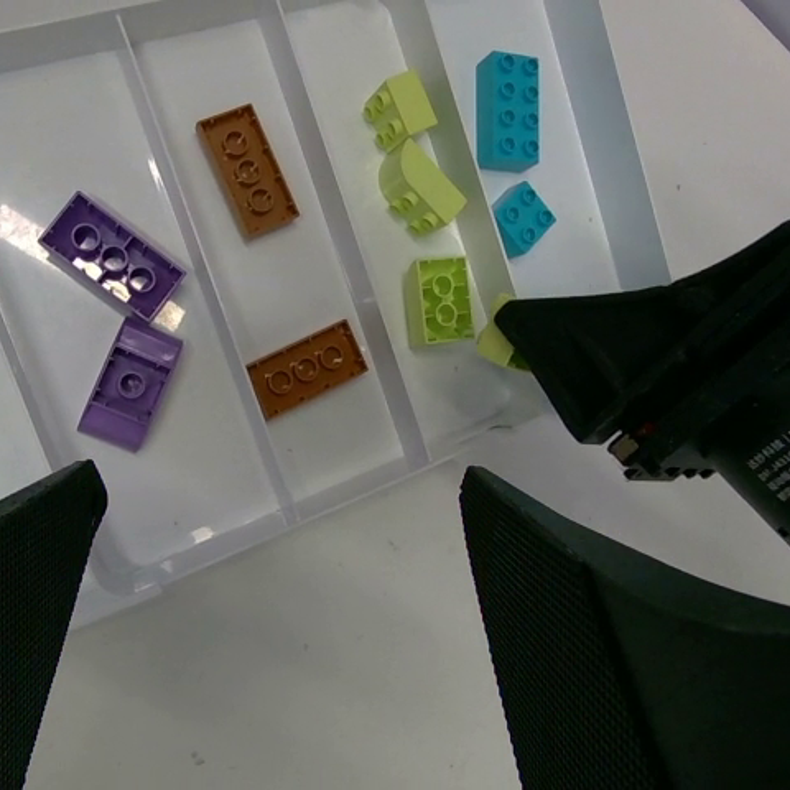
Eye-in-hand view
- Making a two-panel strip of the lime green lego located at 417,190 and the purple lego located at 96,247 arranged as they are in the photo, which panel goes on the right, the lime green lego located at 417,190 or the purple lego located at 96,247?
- The lime green lego.
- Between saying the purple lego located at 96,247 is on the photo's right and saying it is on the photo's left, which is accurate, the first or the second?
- The second.
